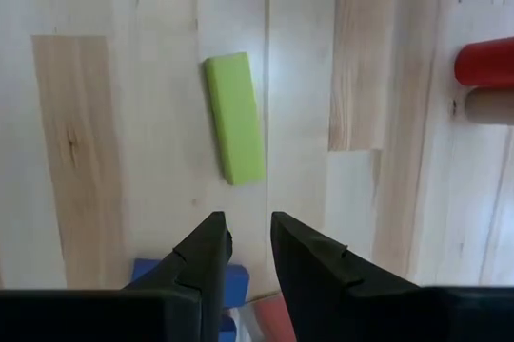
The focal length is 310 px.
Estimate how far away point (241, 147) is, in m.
0.187
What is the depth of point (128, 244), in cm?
19.9
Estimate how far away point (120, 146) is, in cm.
18.5
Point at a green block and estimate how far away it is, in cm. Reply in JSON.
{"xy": [227, 67], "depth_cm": 17.5}
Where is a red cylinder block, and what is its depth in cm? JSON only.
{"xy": [489, 60], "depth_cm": 19.8}
